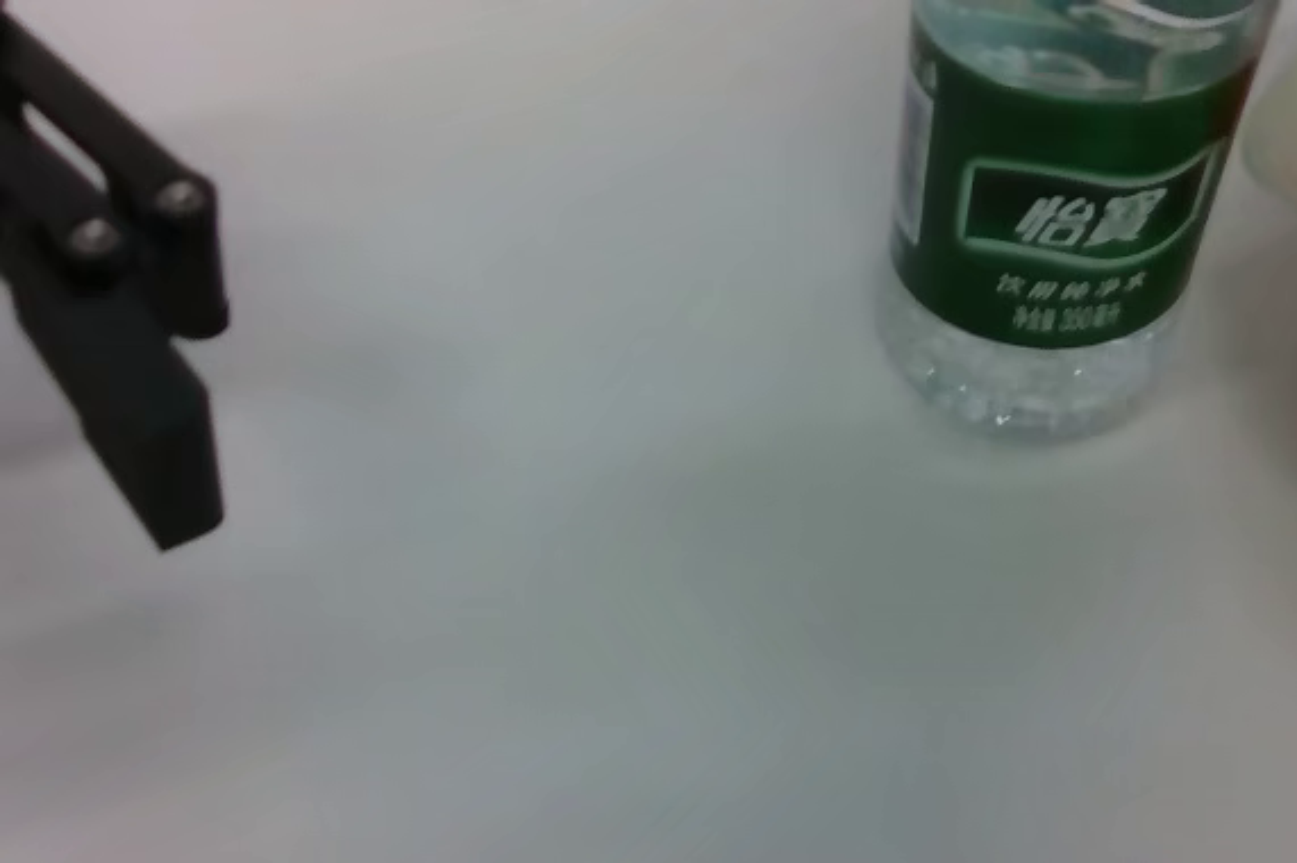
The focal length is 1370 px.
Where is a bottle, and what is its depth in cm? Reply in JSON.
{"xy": [1068, 123], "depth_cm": 21.9}
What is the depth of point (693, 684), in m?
0.25
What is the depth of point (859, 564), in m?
0.26
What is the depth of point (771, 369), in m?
0.29
